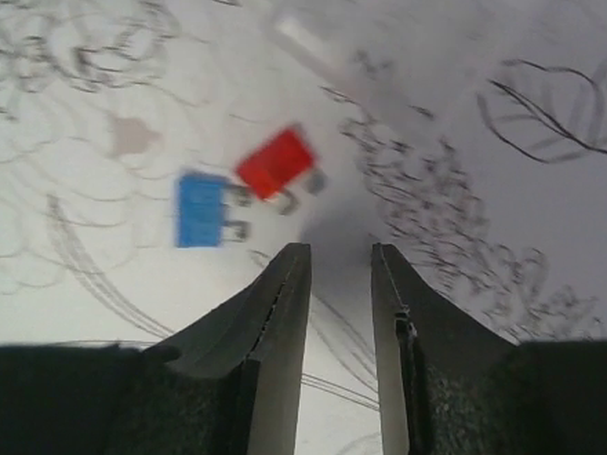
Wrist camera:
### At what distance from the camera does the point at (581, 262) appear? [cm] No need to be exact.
15

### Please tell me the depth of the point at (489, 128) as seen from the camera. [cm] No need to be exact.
14

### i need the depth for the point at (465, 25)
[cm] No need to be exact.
13

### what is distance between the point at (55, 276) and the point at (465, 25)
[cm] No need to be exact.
13

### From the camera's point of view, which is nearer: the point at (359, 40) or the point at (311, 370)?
point at (359, 40)

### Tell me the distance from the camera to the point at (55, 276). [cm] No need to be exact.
16

